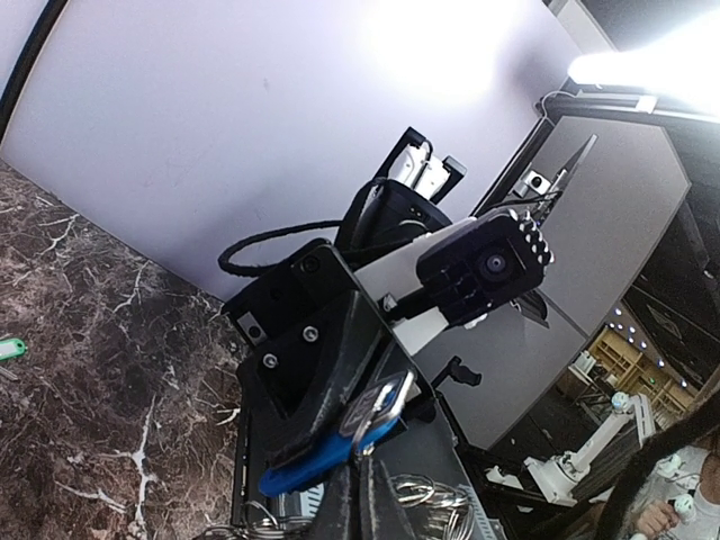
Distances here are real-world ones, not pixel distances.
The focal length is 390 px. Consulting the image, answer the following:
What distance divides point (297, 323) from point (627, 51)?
70.8 cm

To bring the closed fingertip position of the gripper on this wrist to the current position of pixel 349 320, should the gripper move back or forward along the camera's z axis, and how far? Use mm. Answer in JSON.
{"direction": "forward", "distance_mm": 50}

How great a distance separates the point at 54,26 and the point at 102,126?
0.886 ft

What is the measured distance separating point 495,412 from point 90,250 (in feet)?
4.536

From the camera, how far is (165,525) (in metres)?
0.281

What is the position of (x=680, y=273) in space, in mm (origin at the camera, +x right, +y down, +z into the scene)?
(4223, 31, 3705)

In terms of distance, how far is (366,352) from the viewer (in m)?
0.138

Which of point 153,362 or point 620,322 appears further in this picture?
point 620,322

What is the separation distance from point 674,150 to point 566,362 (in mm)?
945

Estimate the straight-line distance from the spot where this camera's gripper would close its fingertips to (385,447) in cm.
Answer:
60.7

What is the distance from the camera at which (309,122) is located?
69.4cm

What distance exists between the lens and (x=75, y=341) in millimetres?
388

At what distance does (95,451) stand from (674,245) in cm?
519.9

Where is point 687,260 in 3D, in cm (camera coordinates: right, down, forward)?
(401.5, -13.2, 338.0)

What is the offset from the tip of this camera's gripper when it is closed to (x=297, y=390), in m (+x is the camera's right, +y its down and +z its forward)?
(-0.024, -0.006, 0.056)

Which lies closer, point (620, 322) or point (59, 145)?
point (59, 145)

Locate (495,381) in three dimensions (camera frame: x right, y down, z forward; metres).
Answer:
(0.511, 0.390, 1.265)

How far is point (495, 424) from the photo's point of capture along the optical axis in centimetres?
136.1

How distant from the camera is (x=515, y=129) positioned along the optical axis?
29.53 inches

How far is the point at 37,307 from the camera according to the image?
1.237 feet

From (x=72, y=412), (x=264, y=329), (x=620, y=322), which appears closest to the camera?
(x=264, y=329)

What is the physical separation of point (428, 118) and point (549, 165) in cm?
31.4

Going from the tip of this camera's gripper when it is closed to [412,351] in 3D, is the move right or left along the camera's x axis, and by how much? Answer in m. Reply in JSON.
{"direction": "right", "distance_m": 0.029}

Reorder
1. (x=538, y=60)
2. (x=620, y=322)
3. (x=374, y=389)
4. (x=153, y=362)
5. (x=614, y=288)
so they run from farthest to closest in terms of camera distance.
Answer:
1. (x=620, y=322)
2. (x=614, y=288)
3. (x=538, y=60)
4. (x=153, y=362)
5. (x=374, y=389)

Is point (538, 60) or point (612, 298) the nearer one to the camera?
point (538, 60)

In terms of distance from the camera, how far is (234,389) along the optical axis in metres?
0.530

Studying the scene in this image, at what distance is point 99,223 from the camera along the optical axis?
2.280ft
